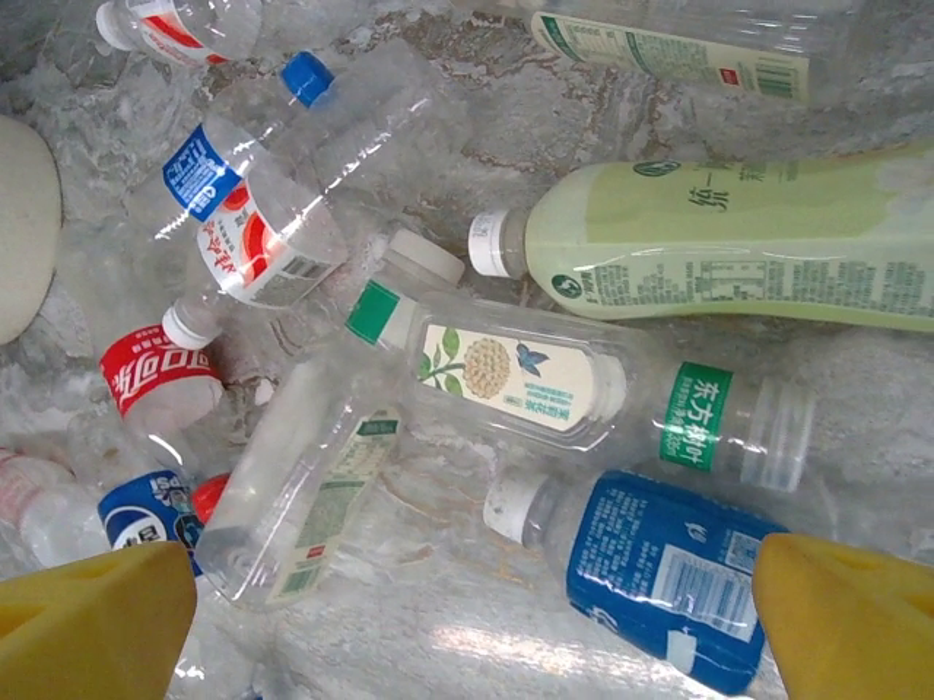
1. If the image gets a direction arrow showing which way the gripper must move to reach the blue-labelled bottle at (x=664, y=576), does it point right or left? Format: JSON
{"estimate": "right"}
2. Reading across the image the way English is read, which one comes earlier, the blue-labelled bottle at (x=664, y=576) or the red-labelled bottle at (x=161, y=372)? Format: JSON
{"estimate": "the red-labelled bottle"}
3. From the camera, which is not to the right of the other, the flower label at (x=511, y=372) or the large pale-green bottle at (x=730, y=241)? Format: JSON
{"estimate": "the flower label"}
4. A crop window is centered on the flower label at (x=511, y=372). To re-center it on the red-labelled bottle at (x=161, y=372), which way should it slide, left or right? Format: JSON
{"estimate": "left"}
5. Would the horizontal pixel coordinate of the centre be larger than that of the large pale-green bottle at (x=730, y=241)? Format: JSON
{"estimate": "no"}
